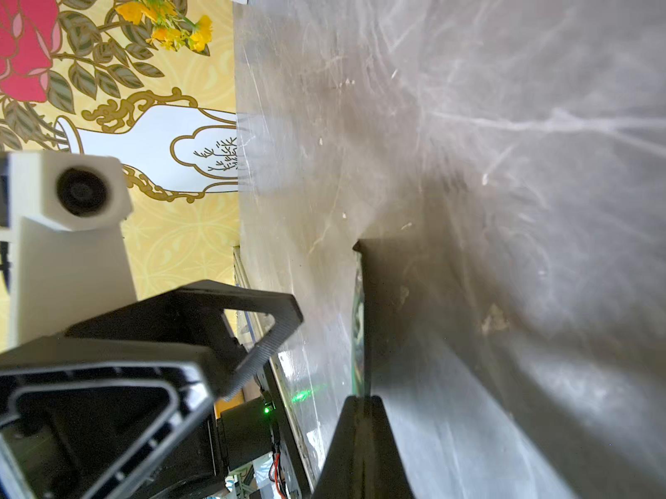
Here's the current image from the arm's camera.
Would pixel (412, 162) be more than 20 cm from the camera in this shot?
no
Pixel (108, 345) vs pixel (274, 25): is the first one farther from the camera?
no
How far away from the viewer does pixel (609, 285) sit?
~5.8 cm
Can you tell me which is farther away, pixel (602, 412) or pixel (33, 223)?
pixel (33, 223)
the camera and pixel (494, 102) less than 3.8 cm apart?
no
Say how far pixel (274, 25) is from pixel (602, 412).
~28.2 cm
